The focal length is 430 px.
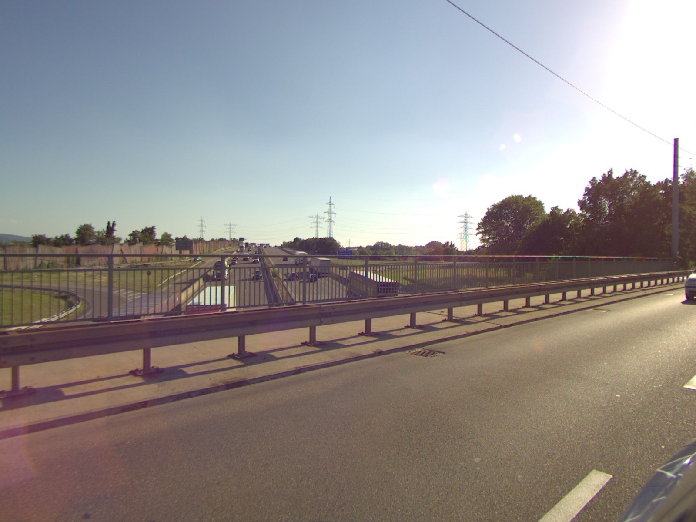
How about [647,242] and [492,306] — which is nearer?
[492,306]

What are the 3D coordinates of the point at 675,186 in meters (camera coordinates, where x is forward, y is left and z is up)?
(52.22, -38.00, 8.29)

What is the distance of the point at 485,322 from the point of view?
960 centimetres

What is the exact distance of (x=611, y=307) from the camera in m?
13.1

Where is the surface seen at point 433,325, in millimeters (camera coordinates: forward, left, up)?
(8935, -1749, -1263)

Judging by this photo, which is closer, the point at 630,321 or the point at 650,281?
the point at 630,321

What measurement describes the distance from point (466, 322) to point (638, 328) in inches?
136

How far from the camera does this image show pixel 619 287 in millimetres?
18123

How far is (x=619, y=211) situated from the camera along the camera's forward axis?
4843 cm

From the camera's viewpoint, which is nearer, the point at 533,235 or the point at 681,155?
the point at 681,155

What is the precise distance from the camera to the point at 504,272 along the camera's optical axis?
60.6 feet

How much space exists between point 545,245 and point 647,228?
35.0 m

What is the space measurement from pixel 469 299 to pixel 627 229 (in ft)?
142

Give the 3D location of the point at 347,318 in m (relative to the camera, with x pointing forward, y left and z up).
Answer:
(7.11, 0.00, -0.90)

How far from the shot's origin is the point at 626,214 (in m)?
48.3

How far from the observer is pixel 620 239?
44621mm

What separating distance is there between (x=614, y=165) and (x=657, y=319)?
4644 cm

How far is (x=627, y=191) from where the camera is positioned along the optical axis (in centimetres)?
4716

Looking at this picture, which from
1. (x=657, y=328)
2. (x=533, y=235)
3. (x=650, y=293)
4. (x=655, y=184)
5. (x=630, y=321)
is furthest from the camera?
(x=533, y=235)

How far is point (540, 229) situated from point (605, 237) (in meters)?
36.8

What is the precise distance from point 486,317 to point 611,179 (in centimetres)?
4780

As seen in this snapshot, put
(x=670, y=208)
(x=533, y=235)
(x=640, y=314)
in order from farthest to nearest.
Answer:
(x=533, y=235) → (x=670, y=208) → (x=640, y=314)

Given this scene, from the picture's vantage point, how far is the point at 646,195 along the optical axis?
4686 cm
